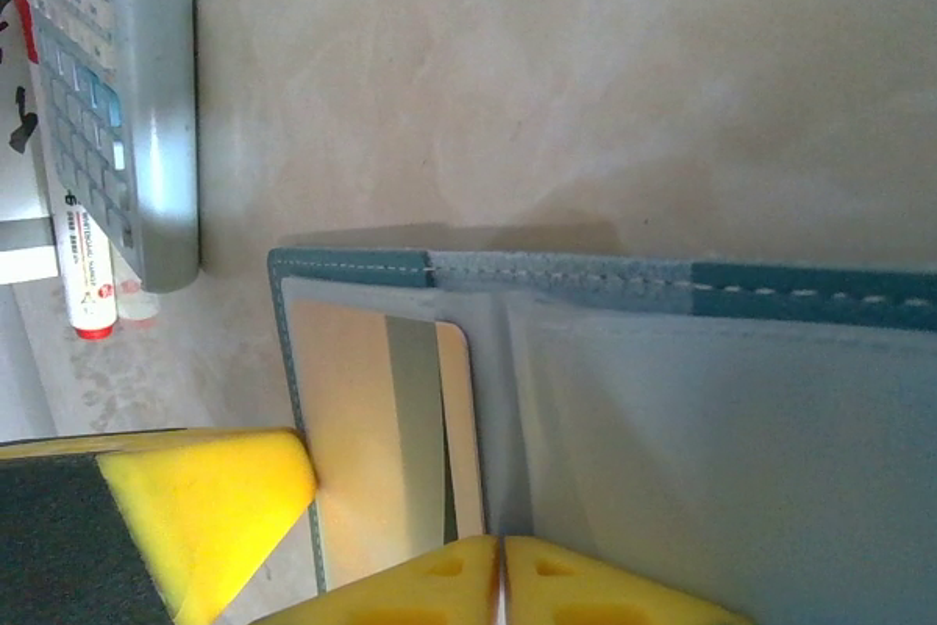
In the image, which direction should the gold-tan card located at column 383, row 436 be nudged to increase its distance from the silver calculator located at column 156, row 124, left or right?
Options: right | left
right
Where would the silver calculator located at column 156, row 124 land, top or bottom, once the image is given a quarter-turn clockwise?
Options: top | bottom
top
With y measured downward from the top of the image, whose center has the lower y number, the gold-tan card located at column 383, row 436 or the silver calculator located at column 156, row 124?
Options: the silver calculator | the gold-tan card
the silver calculator
